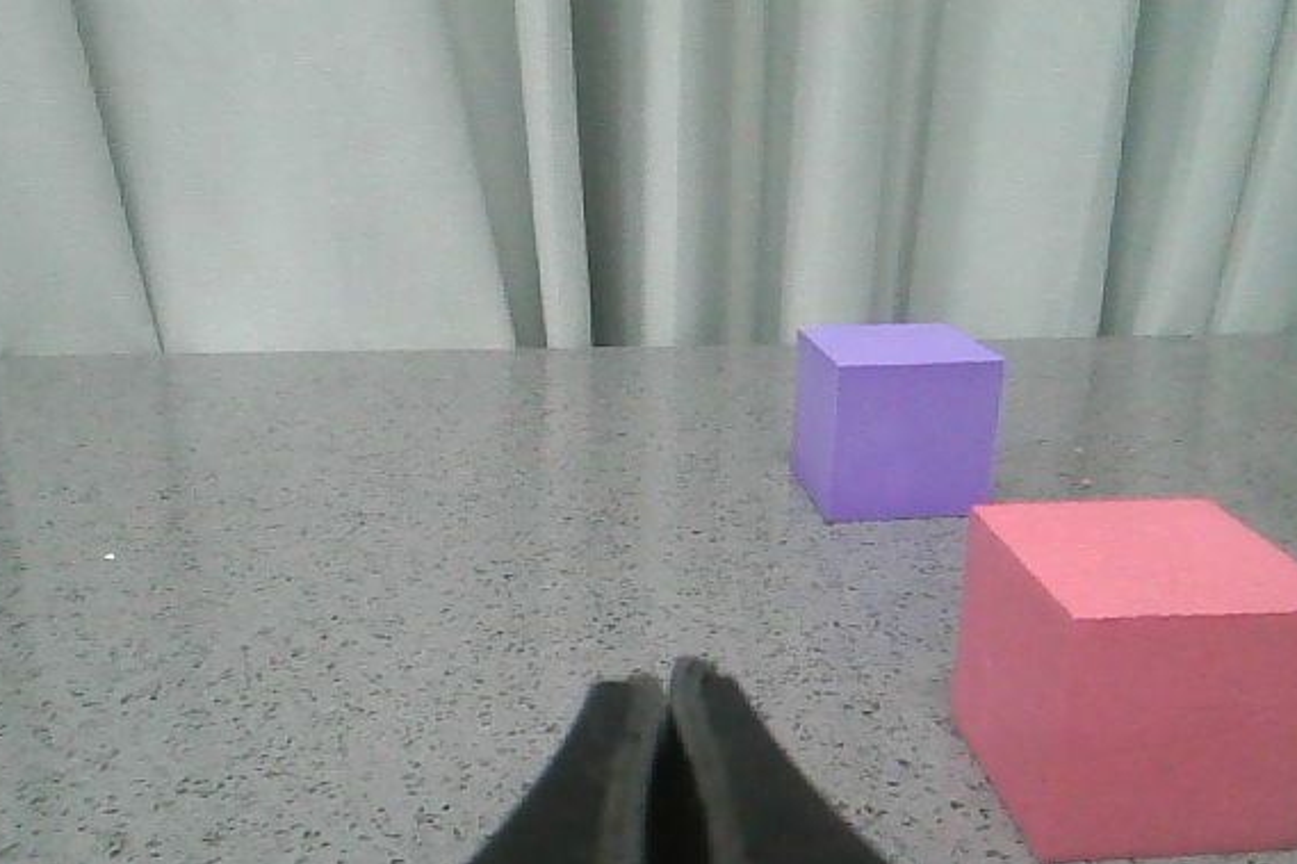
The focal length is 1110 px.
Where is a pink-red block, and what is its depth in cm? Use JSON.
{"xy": [1152, 673], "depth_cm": 22.4}
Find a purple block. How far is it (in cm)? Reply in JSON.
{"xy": [894, 438], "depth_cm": 40.0}
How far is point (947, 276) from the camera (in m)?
0.680
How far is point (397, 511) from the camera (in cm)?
42.0
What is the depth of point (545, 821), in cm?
8.6
